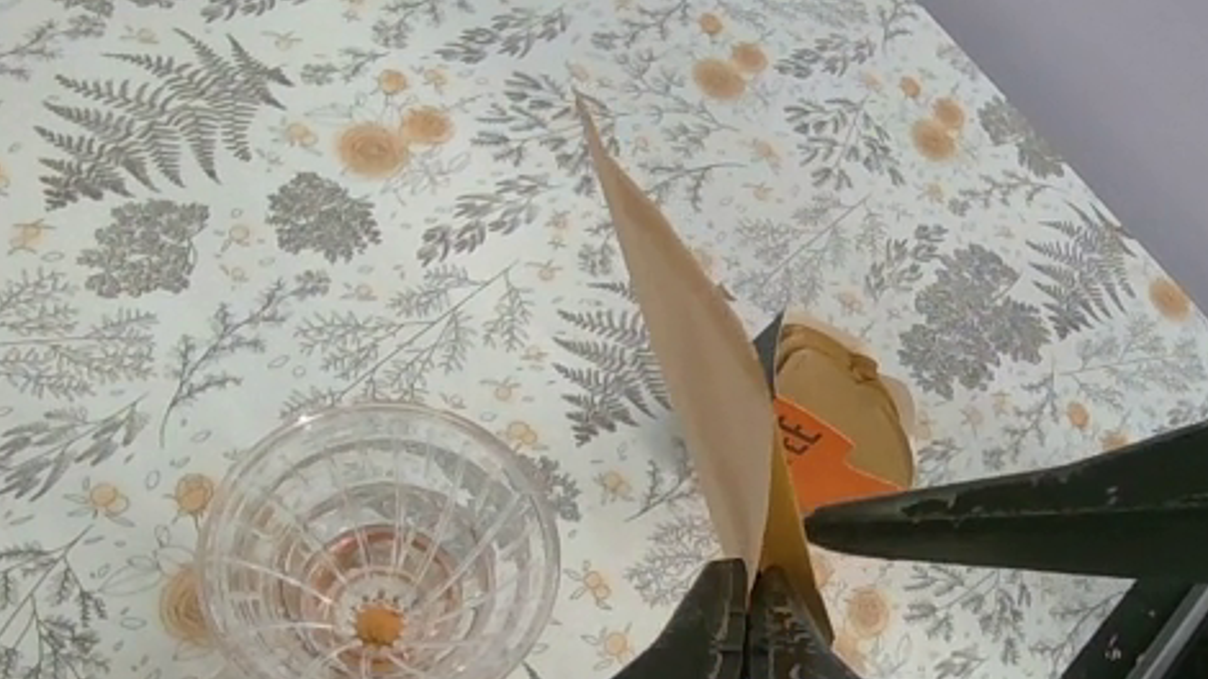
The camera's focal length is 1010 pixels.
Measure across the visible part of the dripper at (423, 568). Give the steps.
Physical size ≈ 10.5 cm
Opposite edges: (199, 568), (559, 568)
Size in pixels = 559 − 199 = 360 px
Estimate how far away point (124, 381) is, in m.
0.497
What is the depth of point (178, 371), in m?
0.509
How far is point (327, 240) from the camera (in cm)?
57.1
